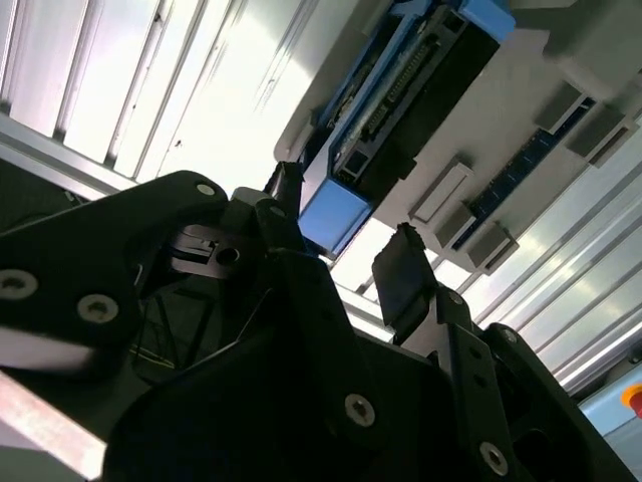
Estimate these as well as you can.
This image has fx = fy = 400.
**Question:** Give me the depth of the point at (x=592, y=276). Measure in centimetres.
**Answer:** The camera is 36.1 cm from the point at (x=592, y=276).

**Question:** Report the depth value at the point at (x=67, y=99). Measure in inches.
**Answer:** The point at (x=67, y=99) sits about 11.3 in away.

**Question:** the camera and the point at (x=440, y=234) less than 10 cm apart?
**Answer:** nope

